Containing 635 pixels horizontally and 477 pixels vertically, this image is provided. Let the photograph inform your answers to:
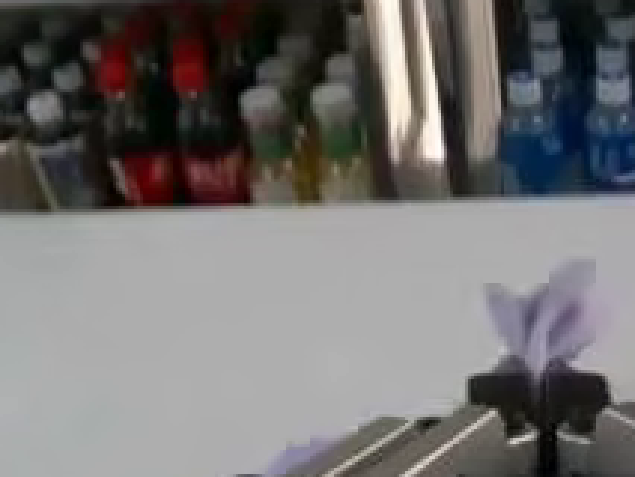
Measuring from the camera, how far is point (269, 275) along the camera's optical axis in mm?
336

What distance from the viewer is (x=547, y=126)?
897 millimetres

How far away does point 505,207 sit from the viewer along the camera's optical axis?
34.1 centimetres

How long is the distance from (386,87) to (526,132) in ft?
0.594

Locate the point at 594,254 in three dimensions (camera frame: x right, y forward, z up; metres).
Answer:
(0.089, 0.309, -0.005)

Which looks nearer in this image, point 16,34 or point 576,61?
point 576,61

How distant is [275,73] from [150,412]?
73.7cm

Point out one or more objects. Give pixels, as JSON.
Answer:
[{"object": "purple tuft", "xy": [544, 317]}]

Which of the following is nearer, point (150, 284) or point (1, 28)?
point (150, 284)

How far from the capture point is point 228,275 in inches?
13.41

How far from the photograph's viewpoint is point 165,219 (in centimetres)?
37.6

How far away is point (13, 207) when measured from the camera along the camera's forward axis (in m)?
1.041

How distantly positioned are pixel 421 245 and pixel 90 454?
0.118 metres

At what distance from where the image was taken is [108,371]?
31.3cm

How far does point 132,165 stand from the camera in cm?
99.4

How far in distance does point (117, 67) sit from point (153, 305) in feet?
2.288

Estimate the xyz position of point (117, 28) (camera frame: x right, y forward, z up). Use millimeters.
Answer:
(-204, 1090, 223)
